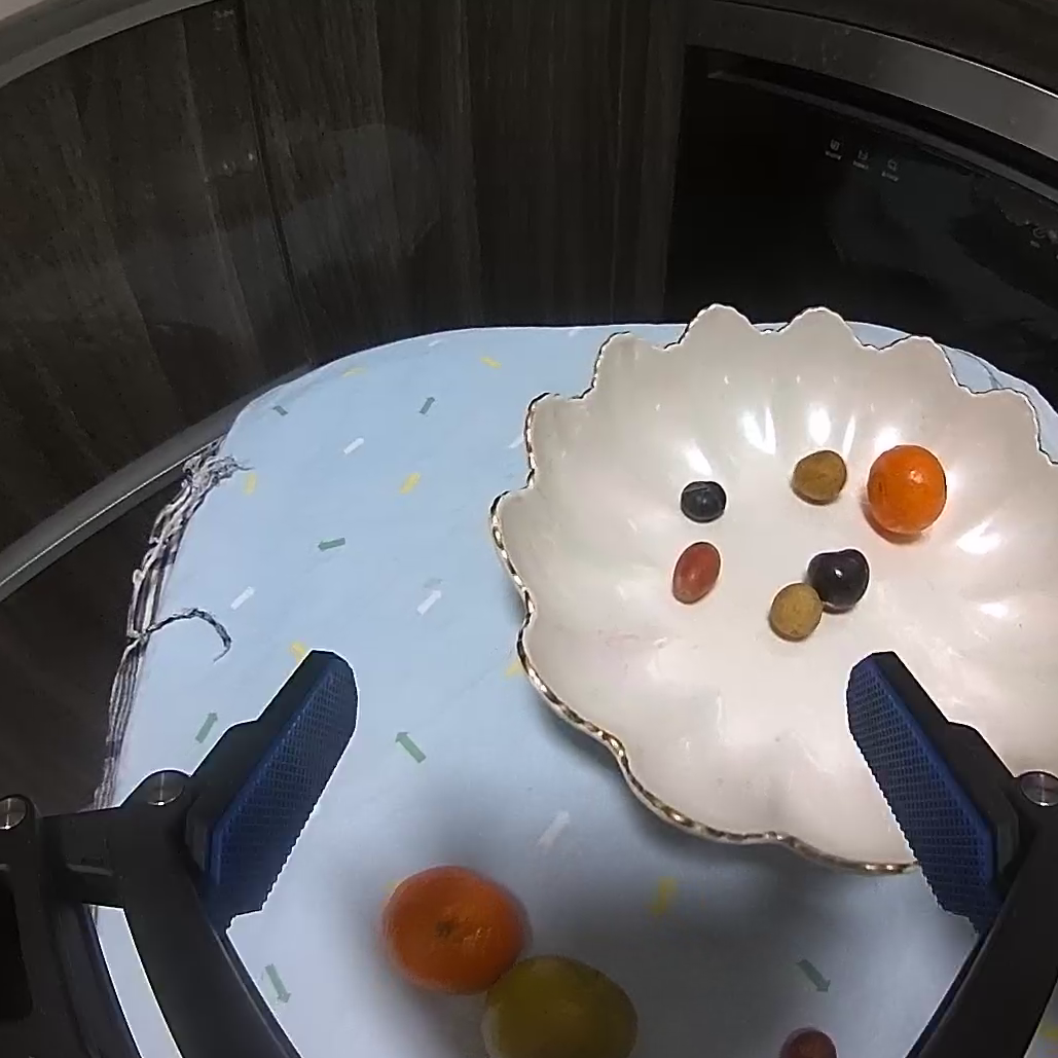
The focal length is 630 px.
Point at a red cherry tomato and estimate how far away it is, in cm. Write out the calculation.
Pixel: (695, 573)
Edges: (681, 601), (710, 544)
Apparent span = √((710 - 681)² + (601 - 544)²) = 64 px
Real span ≈ 2.8 cm
Distance from the camera = focal length · real span / apparent span = 630 · 2.8 / 64 = 27.6 cm
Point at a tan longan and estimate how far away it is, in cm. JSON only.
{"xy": [818, 475], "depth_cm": 30.6}
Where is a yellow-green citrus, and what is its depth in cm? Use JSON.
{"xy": [559, 1020], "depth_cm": 13.0}
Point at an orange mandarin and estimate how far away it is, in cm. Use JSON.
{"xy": [906, 490], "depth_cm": 27.7}
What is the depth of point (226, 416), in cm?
44.6
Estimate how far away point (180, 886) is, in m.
0.047
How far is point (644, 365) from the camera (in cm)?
31.3
